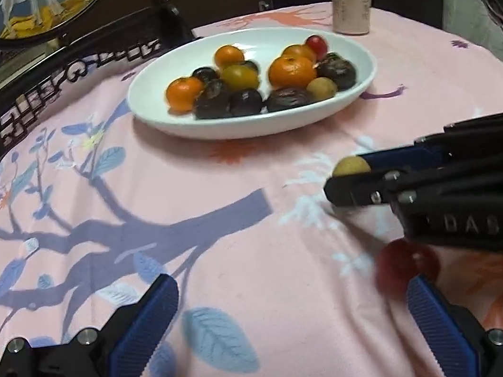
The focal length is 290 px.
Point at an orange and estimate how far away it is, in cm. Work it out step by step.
Location: (287, 70)
Endpoints: (268, 71), (316, 72)
Span in pixels = √((316 - 268)² + (72 - 71)²) = 48 px
Physical span ≈ 4.3 cm
Distance from the camera = focal length × physical span / span in pixels = 290 × 4.3 / 48 = 26.0 cm
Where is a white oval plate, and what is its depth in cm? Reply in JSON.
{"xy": [261, 45], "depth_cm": 36.0}
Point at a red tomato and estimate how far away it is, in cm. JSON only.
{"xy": [401, 259], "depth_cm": 13.7}
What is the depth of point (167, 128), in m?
0.20
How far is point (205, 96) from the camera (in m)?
0.22
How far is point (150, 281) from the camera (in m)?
0.15
